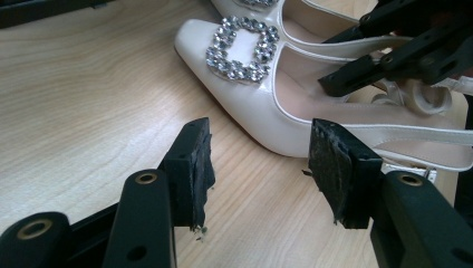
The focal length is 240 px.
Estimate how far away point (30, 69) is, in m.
0.137
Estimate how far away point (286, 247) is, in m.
0.162
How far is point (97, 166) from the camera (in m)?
0.132
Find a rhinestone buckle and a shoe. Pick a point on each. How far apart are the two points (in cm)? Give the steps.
Rhinestone buckle: at (227, 68), depth: about 15.1 cm
Shoe: at (268, 92), depth: about 15.5 cm
Gap in the image plane: about 3.0 cm
Depth gap = 15.5 - 15.1 = 0.4 cm
Distance = sqrt(gap in the image plane^2 + depth gap^2) = sqrt(3.0^2 + 0.4^2) = 3.0 cm
